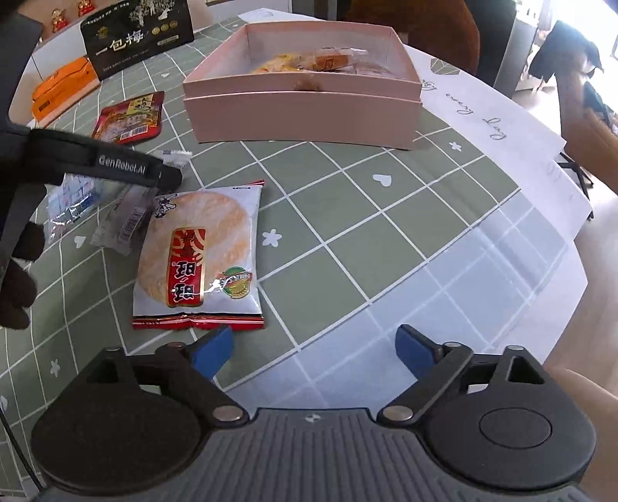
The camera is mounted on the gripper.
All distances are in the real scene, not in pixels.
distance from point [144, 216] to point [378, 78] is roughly 21.1 cm
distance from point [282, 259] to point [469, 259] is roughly 13.0 cm
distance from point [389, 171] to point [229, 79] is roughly 15.1 cm
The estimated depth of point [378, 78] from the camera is 18.1 cm.
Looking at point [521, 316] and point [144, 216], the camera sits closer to point [521, 316].
